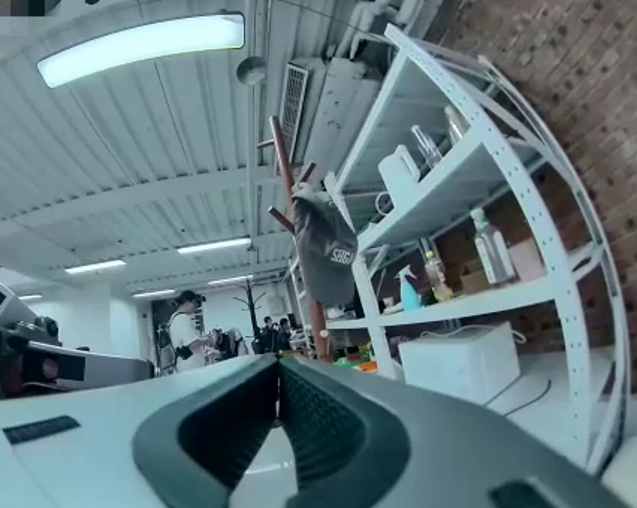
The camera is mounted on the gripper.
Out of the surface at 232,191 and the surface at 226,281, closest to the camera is the surface at 232,191.
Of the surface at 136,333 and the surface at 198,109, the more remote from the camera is the surface at 136,333.
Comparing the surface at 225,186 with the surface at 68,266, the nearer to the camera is the surface at 225,186.
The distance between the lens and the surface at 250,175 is 232 cm.
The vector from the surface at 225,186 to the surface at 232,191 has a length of 41 cm.
